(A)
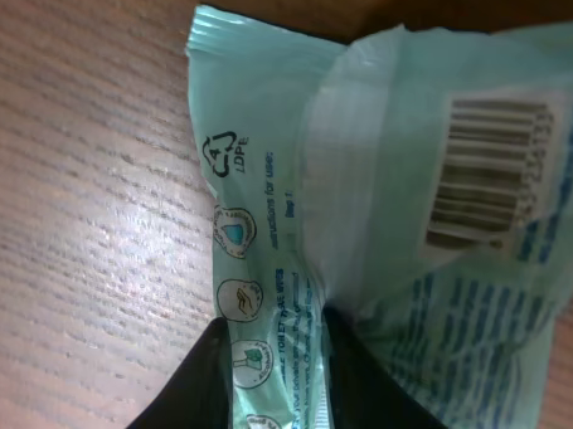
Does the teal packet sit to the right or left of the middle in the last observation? right
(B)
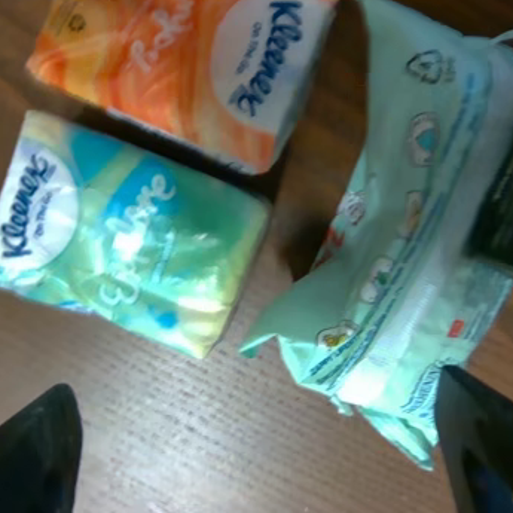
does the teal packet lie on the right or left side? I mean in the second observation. left
